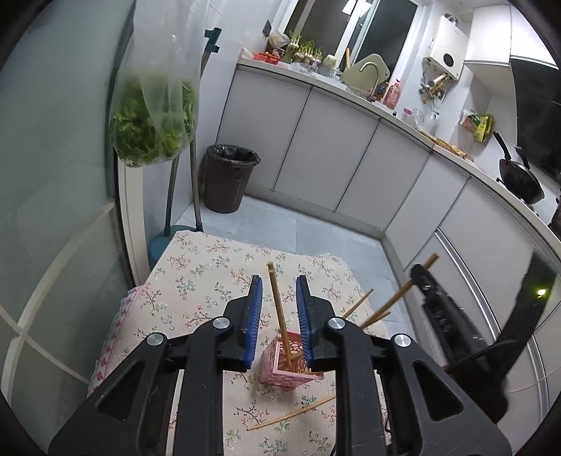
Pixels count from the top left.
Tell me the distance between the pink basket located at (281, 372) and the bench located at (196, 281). 26.8cm
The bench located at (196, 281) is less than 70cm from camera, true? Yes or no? yes
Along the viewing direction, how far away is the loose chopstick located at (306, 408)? 28.1cm
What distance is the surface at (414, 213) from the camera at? 110.1cm
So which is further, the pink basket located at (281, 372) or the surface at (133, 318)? the surface at (133, 318)
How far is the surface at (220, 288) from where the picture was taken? 43.9cm
